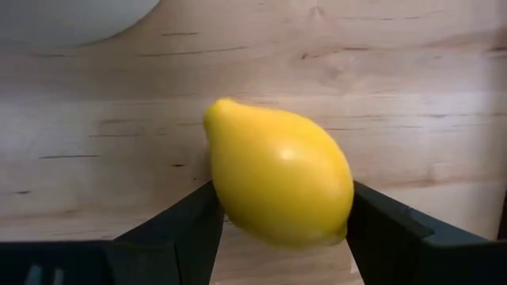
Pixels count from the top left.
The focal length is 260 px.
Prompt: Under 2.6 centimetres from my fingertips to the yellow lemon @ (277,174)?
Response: no

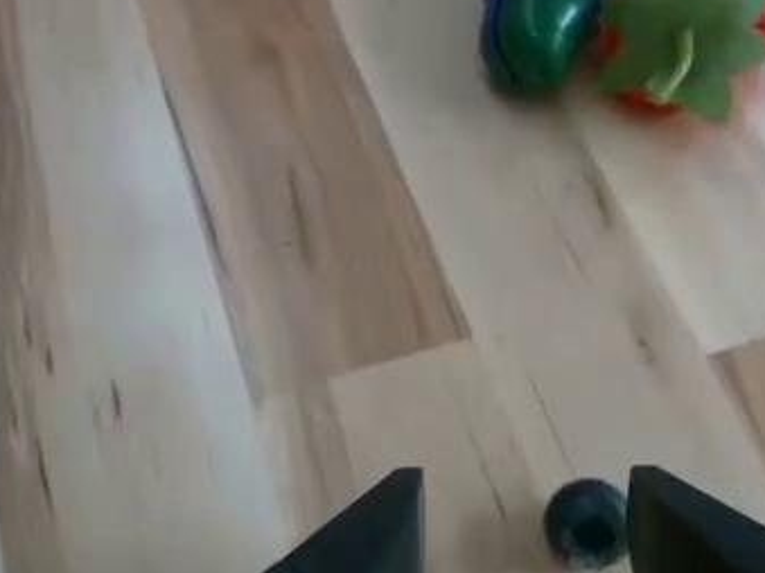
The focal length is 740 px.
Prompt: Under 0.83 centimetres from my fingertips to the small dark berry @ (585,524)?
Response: no

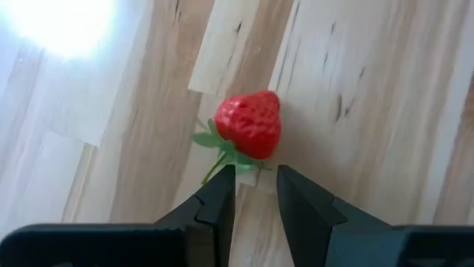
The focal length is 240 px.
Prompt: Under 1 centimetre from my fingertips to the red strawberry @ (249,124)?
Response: no

